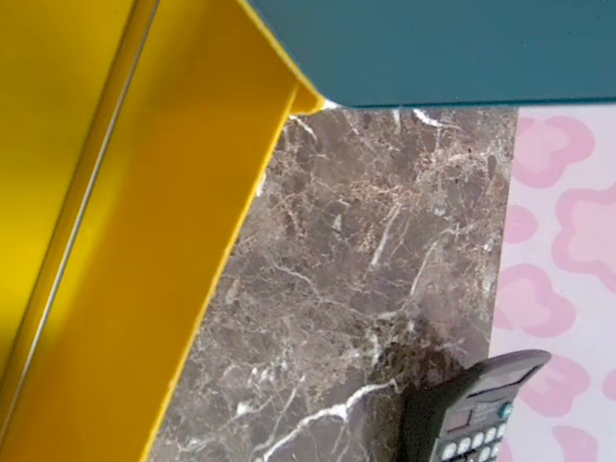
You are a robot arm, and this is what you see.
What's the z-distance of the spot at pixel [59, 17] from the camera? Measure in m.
Close to 0.158 metres.
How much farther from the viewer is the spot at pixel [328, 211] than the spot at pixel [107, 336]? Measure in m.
The spot at pixel [328, 211] is farther by 0.149 metres.
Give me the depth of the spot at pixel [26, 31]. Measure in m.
Depth: 0.150 metres.
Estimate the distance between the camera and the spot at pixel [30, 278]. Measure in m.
I'd say 0.162 metres.
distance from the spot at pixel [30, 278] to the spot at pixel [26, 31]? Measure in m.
0.075 metres
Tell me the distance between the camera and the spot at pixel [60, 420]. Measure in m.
Somewhere near 0.152 metres.
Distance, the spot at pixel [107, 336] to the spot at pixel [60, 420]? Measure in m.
Looks like 0.028 metres.
